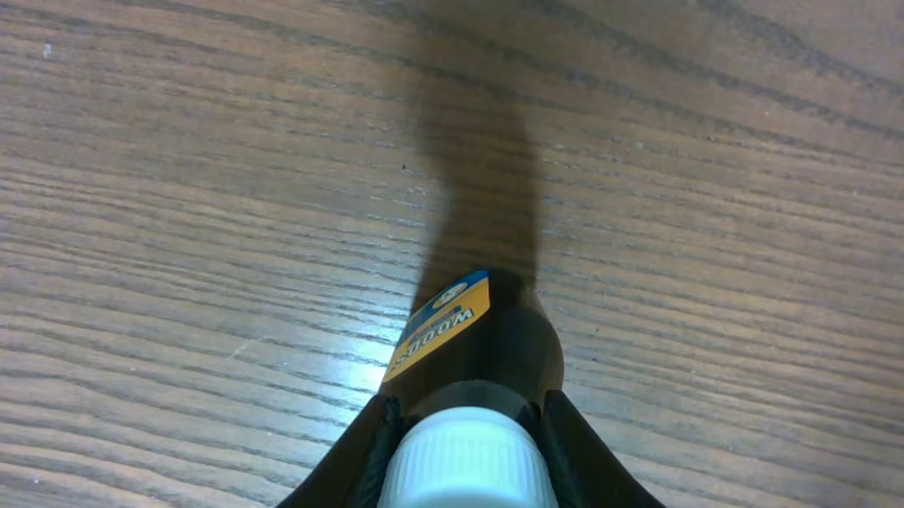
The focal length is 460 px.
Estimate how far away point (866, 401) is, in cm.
17.7
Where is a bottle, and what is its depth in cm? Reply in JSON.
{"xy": [469, 436], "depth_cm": 7.4}
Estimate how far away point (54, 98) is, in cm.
16.4
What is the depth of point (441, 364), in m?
0.097
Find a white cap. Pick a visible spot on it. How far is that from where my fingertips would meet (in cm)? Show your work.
Where the fingertips would meet: at (451, 417), depth ≈ 9.5 cm
White cap: at (466, 464), depth ≈ 6.9 cm
Ahead = object depth − fingertip depth = 6.9 − 9.5 = -2.6 cm
Right of the fingertips ≈ 0.3 cm
Down from the fingertips ≈ -0.2 cm
Distance = √(ahead² + right² + down²) = √((-2.6)² + 0.3² + (-0.2)²) = 2.6 cm
